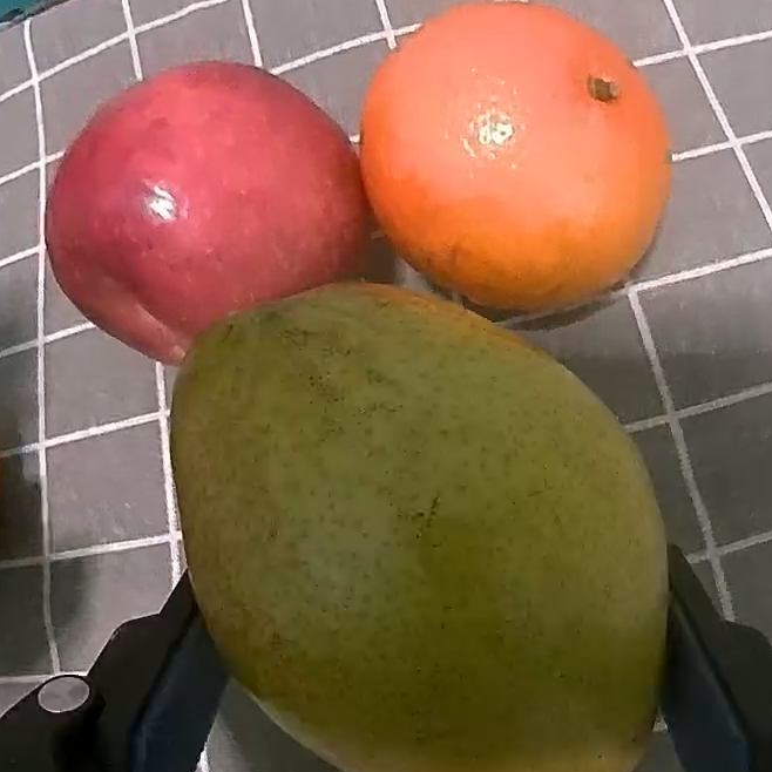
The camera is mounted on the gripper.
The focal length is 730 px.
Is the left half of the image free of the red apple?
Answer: no
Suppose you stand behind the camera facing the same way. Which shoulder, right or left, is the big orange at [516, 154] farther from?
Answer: left
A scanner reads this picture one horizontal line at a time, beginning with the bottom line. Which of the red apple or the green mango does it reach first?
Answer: the green mango
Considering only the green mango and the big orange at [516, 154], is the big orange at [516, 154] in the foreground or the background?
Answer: the background
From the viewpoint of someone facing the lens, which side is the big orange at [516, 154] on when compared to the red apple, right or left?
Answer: left
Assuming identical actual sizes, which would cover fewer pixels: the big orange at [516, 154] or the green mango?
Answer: the big orange
